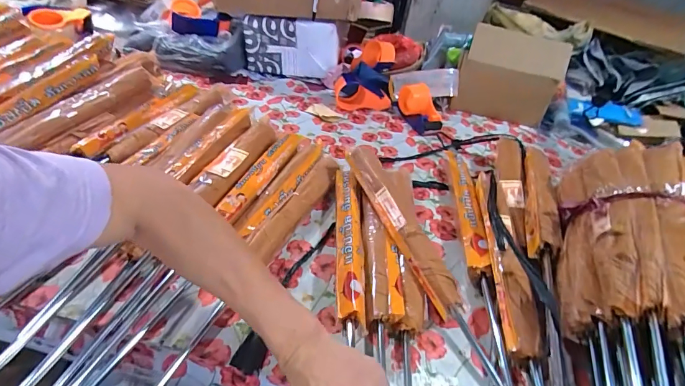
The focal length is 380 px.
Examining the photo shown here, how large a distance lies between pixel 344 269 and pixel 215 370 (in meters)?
0.19

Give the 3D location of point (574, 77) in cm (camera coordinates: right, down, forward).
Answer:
(73.6, -36.6, 119.5)

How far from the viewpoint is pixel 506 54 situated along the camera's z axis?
1.00 meters

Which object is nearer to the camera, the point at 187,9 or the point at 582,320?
the point at 582,320

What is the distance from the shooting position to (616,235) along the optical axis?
0.48m

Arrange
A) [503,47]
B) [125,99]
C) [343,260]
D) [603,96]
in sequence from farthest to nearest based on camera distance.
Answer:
[603,96], [503,47], [125,99], [343,260]

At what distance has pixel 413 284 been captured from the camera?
1.739 feet

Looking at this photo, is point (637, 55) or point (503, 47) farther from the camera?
point (637, 55)

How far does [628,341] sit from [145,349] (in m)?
0.56

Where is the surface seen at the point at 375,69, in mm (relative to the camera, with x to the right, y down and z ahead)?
(93, -345, 1056)

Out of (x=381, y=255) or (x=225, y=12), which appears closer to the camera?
(x=381, y=255)

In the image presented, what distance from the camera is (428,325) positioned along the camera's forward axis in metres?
0.51

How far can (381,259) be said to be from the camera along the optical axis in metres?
0.55

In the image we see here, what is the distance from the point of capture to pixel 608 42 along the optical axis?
1.45 meters

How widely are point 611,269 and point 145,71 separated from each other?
2.955 feet

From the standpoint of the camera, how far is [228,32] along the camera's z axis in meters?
1.05

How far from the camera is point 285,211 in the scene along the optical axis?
59.9 centimetres

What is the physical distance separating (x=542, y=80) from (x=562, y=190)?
1.654ft

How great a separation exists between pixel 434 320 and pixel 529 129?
755mm

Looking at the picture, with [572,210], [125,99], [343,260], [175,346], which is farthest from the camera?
[125,99]

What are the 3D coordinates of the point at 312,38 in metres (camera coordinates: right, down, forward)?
(-0.083, -0.424, 1.040)

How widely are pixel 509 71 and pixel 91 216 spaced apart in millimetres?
1022

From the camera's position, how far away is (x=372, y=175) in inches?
24.27
